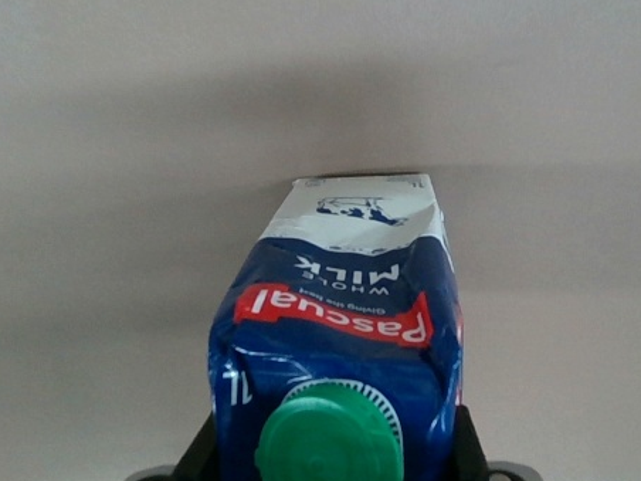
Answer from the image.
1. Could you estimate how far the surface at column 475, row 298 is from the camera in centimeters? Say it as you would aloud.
thirty-three centimetres
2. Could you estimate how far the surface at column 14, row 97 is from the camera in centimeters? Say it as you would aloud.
thirty-one centimetres
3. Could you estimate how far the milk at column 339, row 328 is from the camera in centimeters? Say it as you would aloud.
fourteen centimetres
